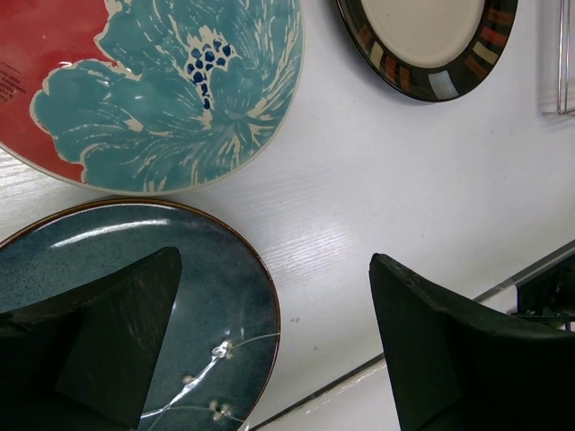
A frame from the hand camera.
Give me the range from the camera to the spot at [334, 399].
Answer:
348 millimetres
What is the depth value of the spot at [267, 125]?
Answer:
250 millimetres
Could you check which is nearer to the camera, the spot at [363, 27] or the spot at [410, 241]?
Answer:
the spot at [363, 27]
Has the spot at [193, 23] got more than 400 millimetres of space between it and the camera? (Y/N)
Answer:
N
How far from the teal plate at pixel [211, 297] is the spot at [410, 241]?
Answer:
212 millimetres
